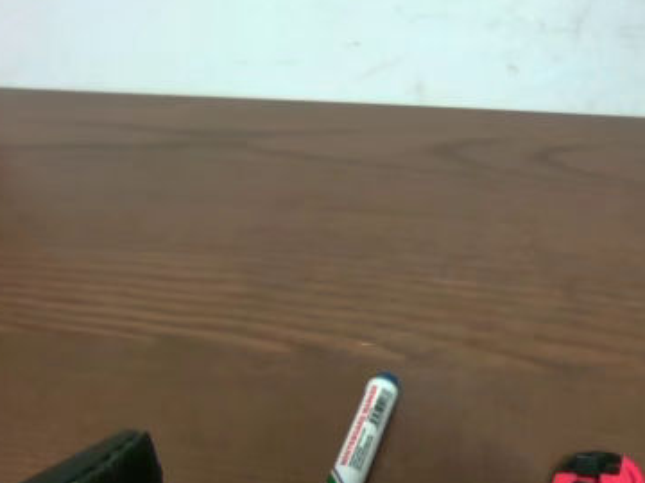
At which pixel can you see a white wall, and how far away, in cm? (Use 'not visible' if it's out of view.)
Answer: (455, 18), 52.7 centimeters
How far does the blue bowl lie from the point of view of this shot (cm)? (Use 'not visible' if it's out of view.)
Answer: not visible
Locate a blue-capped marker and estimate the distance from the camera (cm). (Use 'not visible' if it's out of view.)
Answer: (344, 476), 24.0 centimeters
